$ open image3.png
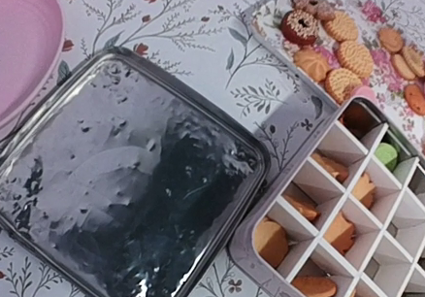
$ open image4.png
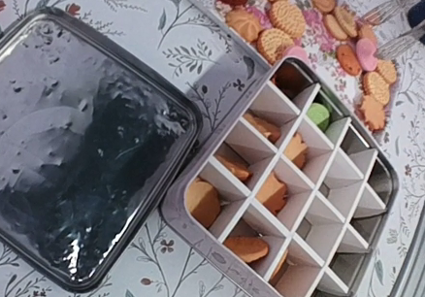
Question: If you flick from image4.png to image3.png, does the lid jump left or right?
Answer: right

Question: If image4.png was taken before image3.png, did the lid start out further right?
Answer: no

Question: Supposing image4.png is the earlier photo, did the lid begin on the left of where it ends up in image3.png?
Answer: yes

